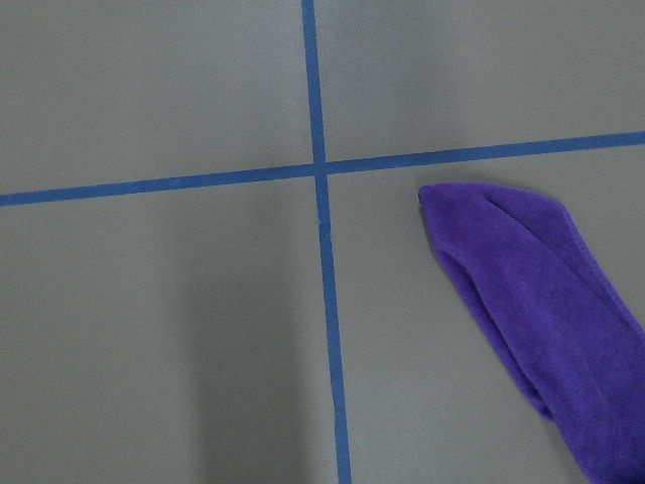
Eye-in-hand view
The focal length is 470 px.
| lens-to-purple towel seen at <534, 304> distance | 0.350 m. |
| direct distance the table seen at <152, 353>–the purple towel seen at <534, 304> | 0.302 m. |
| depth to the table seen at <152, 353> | 0.379 m. |
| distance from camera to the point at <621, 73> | 0.361 m. |
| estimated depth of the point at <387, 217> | 0.371 m. |
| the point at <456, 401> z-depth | 0.360 m. |
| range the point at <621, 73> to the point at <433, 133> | 0.151 m. |
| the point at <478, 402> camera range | 0.360 m. |
